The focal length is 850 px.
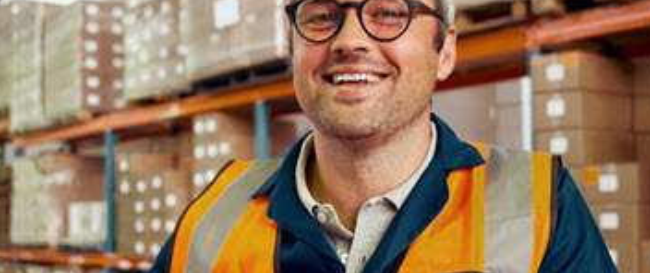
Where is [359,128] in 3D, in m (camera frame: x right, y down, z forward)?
(0.06, -0.01, 1.48)

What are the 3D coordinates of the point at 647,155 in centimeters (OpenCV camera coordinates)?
(165, 10, 451)

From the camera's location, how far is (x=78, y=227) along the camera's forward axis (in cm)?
832

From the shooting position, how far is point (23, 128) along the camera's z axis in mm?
9058

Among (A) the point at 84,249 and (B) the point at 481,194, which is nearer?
(B) the point at 481,194

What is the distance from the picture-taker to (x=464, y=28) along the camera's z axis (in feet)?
14.8

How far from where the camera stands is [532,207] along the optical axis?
1.37 metres

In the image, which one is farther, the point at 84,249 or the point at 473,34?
the point at 84,249

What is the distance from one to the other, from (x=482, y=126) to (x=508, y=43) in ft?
6.06

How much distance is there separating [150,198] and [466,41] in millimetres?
3414

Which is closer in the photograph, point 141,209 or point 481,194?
point 481,194

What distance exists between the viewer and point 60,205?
8.79 meters

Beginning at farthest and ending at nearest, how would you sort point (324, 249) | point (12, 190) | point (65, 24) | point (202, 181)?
1. point (12, 190)
2. point (65, 24)
3. point (202, 181)
4. point (324, 249)

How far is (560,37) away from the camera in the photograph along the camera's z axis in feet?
14.1

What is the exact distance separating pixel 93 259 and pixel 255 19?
358 centimetres

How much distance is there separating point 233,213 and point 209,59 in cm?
454

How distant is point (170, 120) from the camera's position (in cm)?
784

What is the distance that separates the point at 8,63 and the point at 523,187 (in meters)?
8.92

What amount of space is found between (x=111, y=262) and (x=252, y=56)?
304 centimetres

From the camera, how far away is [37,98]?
8.66 metres

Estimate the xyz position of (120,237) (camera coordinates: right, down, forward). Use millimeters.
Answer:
(-1840, 907, 7477)

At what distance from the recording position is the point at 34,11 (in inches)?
341

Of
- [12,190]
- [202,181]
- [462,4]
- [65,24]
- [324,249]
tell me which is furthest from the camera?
[12,190]
